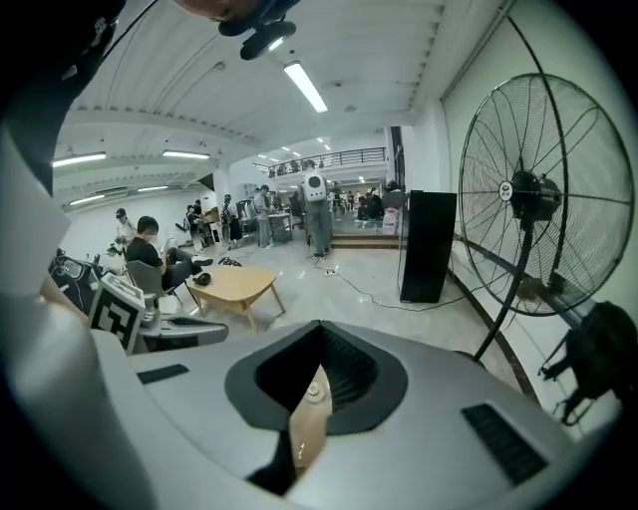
depth of the spot at pixel <259, 314>
Answer in meters.
=> 1.5
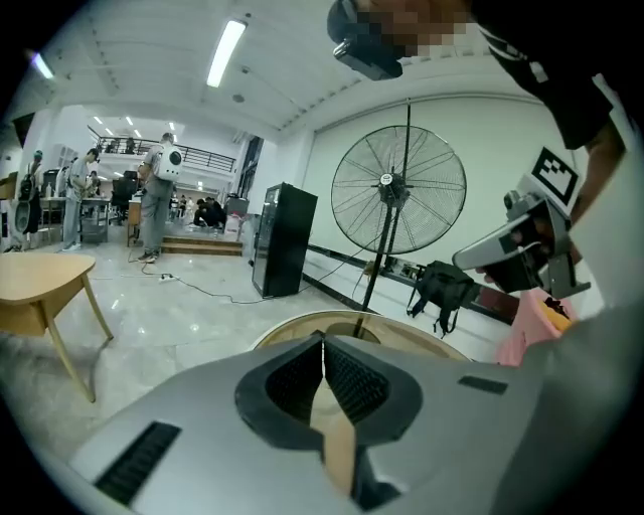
depth of the black cabinet located at <281, 239>
Answer in meters.
=> 1.4
